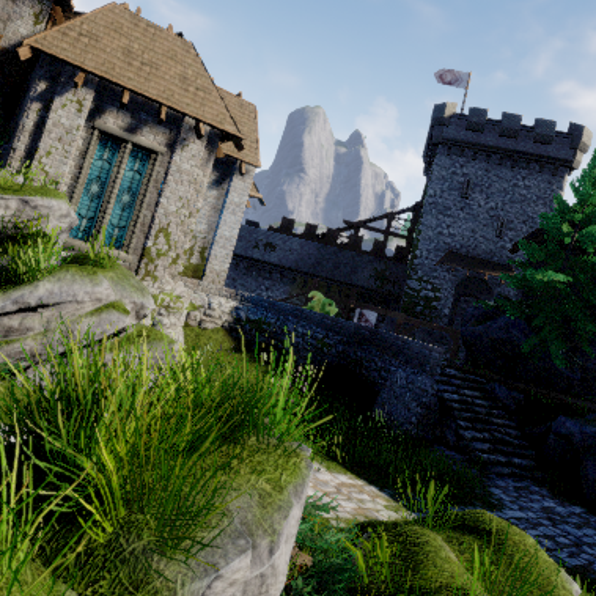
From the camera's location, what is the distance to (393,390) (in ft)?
52.3

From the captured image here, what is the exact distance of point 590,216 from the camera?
18433mm

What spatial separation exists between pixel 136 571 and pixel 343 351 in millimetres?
15823

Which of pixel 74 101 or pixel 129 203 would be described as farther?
pixel 129 203

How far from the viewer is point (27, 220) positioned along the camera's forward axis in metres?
10.1

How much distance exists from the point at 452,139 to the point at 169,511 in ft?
131

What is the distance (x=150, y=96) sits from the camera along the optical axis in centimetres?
1517

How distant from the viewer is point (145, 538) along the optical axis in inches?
112

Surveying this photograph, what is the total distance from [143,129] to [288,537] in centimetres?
1501

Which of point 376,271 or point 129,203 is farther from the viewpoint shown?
point 376,271

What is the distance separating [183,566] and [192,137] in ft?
51.3

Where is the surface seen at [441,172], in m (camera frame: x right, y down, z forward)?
(11.35, -10.14, 38.73)

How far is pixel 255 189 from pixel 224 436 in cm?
1888

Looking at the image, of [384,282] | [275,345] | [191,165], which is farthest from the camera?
[384,282]

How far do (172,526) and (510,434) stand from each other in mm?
14003

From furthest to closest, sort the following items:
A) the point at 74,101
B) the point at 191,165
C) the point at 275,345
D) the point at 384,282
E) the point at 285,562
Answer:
the point at 384,282 → the point at 275,345 → the point at 191,165 → the point at 74,101 → the point at 285,562

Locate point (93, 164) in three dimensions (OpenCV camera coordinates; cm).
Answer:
(-638, -424, 1528)

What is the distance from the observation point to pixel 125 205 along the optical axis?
16.0 meters

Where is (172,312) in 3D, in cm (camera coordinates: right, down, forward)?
(-417, 34, 1697)

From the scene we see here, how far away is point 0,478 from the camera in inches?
125

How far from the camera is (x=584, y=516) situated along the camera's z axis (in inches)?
467

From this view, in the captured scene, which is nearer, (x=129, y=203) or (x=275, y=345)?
(x=129, y=203)

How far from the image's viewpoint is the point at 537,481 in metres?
13.6
